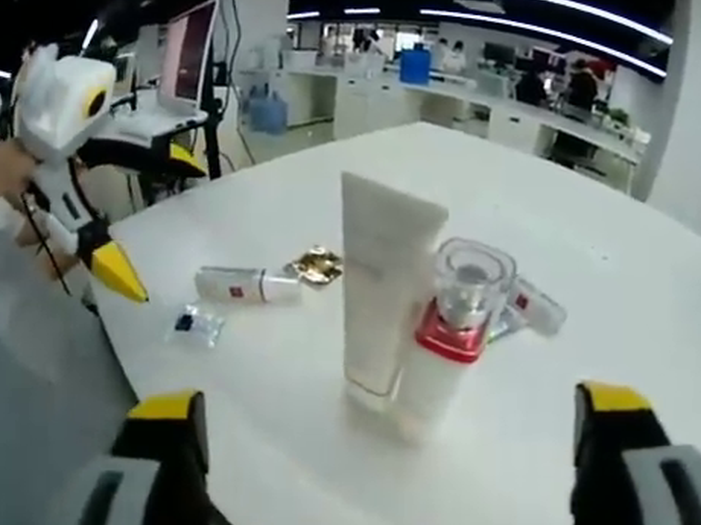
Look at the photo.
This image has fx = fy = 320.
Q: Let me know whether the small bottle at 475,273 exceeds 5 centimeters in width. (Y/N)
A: N
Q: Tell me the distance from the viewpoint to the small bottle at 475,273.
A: 14.1 centimeters
